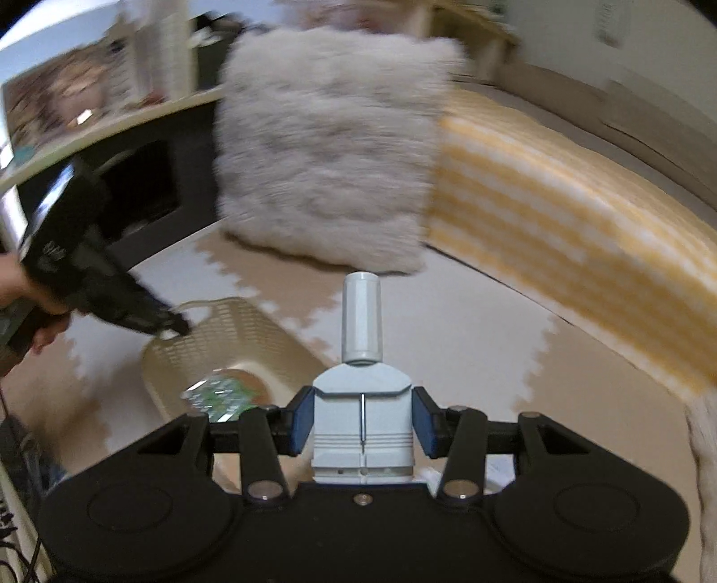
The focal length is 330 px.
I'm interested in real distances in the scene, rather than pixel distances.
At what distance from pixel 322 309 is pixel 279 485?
40.2 centimetres

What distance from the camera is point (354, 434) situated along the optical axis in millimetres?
126

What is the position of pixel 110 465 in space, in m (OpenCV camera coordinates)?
(-0.056, 0.034, 0.051)

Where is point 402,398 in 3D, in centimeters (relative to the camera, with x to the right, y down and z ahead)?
(1.5, 3.6, 13.4)

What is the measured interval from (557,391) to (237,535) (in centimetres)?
43.9

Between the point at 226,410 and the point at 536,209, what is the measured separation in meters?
0.461

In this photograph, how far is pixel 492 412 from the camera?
0.357 m

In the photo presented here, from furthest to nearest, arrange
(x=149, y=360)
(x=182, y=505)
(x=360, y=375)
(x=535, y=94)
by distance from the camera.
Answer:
(x=535, y=94) → (x=149, y=360) → (x=360, y=375) → (x=182, y=505)

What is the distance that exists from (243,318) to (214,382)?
83 millimetres

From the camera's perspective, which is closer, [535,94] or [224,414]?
[224,414]

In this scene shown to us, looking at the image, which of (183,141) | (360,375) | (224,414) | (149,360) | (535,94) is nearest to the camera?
(360,375)

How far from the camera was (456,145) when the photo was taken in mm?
432

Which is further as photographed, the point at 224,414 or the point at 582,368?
the point at 582,368

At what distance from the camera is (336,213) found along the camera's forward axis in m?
0.441

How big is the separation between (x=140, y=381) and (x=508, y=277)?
22.13 inches

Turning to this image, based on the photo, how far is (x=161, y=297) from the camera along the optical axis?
44.5 centimetres

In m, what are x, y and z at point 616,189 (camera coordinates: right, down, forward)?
(0.356, -0.172, 0.352)

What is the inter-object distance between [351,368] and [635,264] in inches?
16.60

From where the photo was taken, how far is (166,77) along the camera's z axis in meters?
0.347

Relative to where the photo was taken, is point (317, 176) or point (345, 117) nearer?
point (345, 117)

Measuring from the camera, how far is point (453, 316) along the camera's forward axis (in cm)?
46.4

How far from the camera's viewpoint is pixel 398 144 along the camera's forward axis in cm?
39.3

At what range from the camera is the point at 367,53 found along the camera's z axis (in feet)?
1.143
